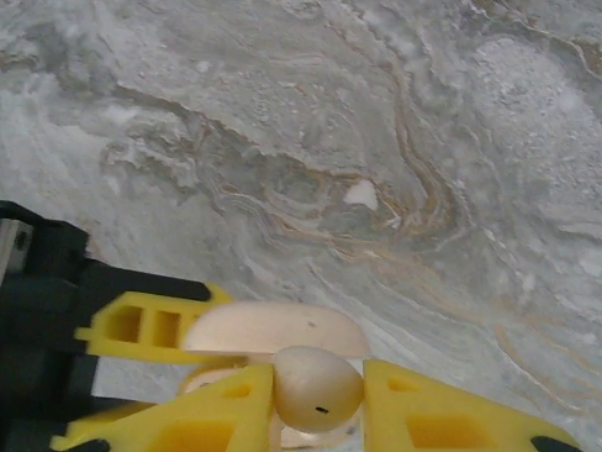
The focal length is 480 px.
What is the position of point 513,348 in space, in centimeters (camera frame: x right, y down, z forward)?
(10.5, 6.1, 23.7)

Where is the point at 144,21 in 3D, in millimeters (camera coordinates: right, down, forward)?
(-139, -182, 425)

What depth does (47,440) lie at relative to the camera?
5.33 inches

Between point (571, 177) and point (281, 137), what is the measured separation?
0.179m

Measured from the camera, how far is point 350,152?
0.305 meters

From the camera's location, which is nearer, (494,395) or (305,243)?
(494,395)

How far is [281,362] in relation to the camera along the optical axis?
91 mm

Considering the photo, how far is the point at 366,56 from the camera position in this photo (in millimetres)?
323

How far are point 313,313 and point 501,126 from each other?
0.196 m

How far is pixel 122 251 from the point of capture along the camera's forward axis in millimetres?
352

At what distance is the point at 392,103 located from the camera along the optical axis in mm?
304

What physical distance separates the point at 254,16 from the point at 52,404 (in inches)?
12.43

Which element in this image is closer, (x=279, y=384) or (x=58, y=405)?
(x=279, y=384)

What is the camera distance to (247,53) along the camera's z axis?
0.366 meters

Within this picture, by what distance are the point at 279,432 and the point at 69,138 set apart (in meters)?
0.392

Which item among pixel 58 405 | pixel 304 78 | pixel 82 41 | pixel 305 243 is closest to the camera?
pixel 58 405

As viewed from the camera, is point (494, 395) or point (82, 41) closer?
point (494, 395)

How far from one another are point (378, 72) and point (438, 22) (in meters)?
0.051

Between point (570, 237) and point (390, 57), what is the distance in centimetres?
16.0

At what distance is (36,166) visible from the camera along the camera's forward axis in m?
0.419

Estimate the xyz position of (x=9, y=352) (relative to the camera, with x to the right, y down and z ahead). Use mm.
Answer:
(-83, 36, 140)

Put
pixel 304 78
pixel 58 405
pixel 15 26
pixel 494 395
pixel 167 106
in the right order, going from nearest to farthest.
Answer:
pixel 58 405
pixel 494 395
pixel 304 78
pixel 167 106
pixel 15 26

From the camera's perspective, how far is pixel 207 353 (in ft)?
0.435
